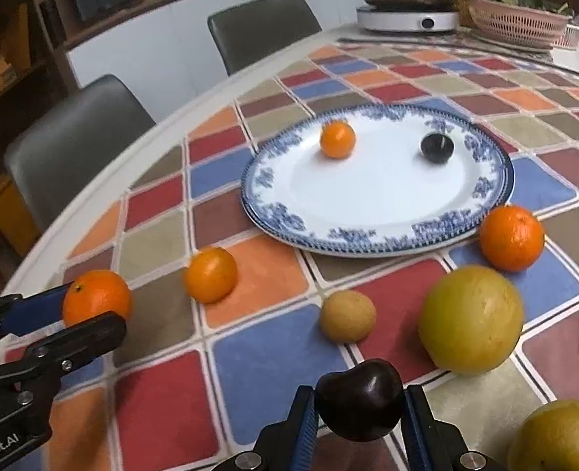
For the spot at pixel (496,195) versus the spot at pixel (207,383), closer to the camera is the spot at pixel (207,383).
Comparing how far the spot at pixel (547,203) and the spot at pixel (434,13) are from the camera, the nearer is the spot at pixel (547,203).
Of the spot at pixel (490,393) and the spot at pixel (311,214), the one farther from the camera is the spot at pixel (311,214).
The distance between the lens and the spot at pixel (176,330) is 209 mm.
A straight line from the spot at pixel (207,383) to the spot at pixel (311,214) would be 132 mm long.
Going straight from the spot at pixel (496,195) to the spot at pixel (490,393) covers 139 mm.
